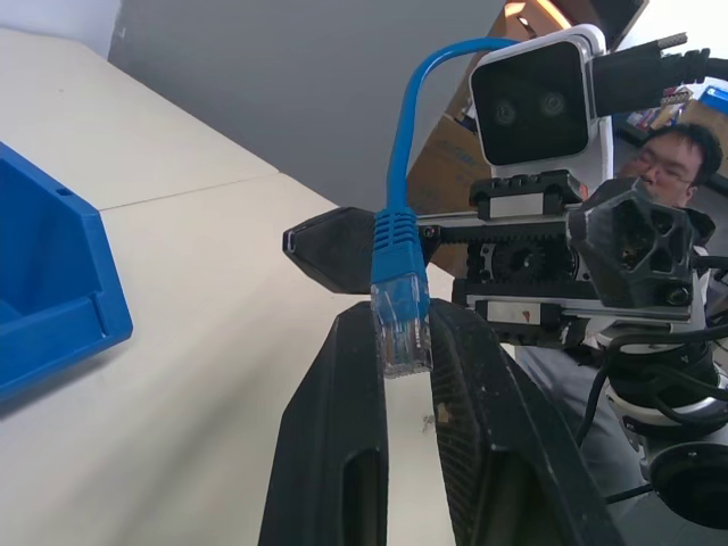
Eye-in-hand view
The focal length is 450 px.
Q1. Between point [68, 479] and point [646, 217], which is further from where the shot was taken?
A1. Point [68, 479]

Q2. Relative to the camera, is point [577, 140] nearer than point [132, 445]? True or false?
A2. True

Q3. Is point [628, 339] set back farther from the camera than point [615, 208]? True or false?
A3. True

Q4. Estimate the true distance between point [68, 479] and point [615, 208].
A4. 23.4 centimeters

